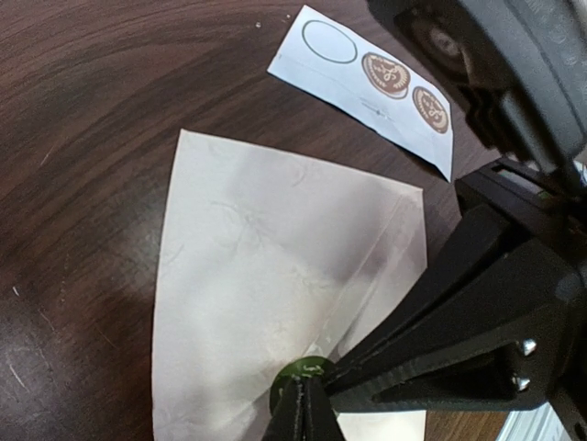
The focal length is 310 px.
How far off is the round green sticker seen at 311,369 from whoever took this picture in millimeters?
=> Somewhere near 97 millimetres.
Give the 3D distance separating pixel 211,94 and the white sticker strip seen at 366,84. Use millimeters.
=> About 82 millimetres, straight-line.
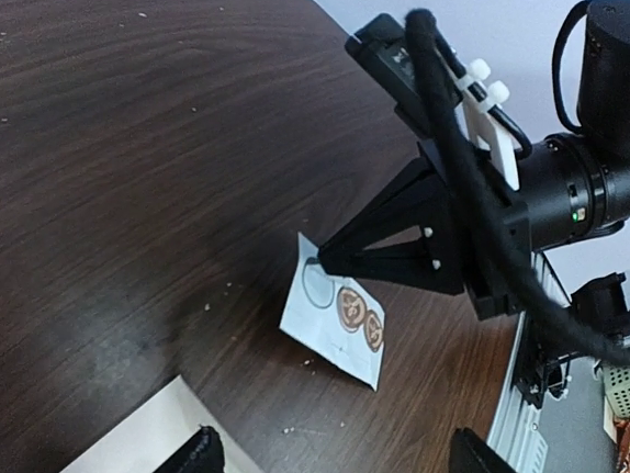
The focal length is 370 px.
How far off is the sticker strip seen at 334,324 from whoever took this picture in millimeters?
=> Somewhere near 228 millimetres.
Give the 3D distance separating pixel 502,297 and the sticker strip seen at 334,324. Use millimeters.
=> About 107 millimetres, straight-line.
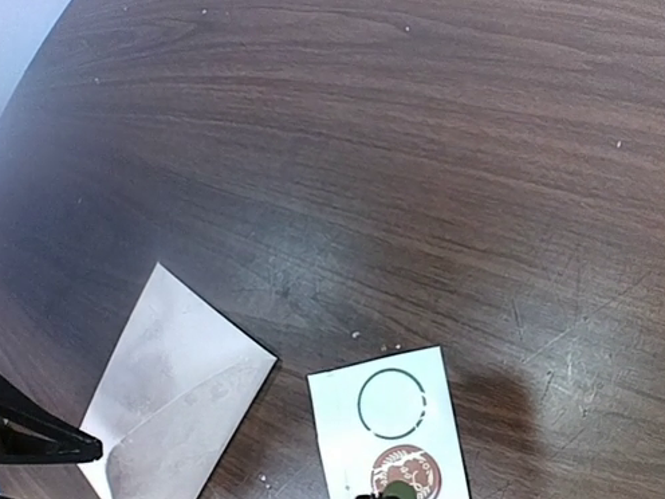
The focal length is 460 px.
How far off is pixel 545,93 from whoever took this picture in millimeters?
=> Somewhere near 215 millimetres.
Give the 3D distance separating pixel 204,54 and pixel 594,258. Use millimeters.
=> About 321 millimetres, straight-line.
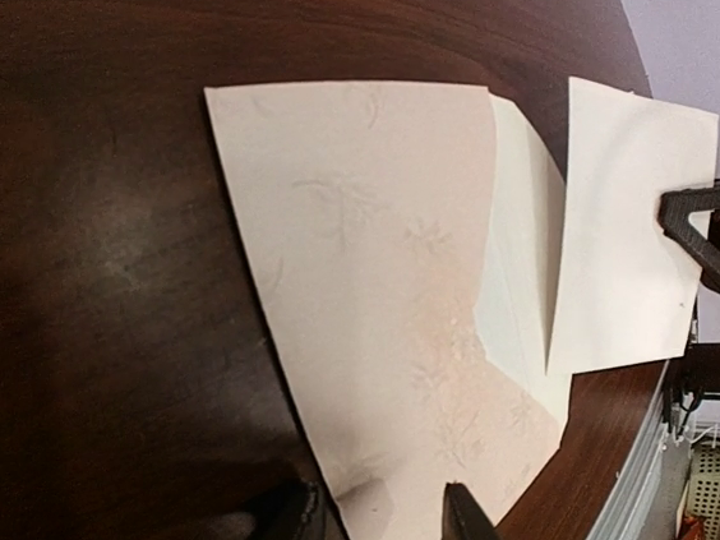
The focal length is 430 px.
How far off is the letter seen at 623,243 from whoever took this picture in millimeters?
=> Somewhere near 170 millimetres.
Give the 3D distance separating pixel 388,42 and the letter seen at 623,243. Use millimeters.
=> About 133 millimetres, straight-line.
